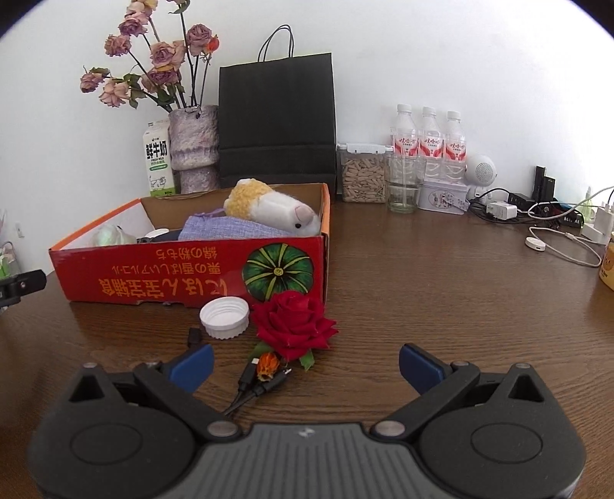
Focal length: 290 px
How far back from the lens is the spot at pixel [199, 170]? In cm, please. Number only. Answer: 60.1
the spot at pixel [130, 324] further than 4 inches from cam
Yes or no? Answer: Yes.
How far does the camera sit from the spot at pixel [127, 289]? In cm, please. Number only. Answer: 25.0
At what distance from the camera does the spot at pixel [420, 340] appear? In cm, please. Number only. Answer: 21.1
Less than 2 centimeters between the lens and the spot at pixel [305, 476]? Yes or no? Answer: No.
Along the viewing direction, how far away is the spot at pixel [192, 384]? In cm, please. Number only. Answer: 10.1
